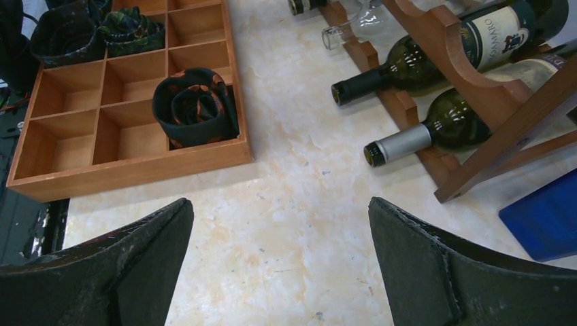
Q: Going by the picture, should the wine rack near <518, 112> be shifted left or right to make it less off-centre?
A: left
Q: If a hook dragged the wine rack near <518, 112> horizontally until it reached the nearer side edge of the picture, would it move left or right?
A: right
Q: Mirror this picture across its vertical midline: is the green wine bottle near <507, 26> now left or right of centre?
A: left
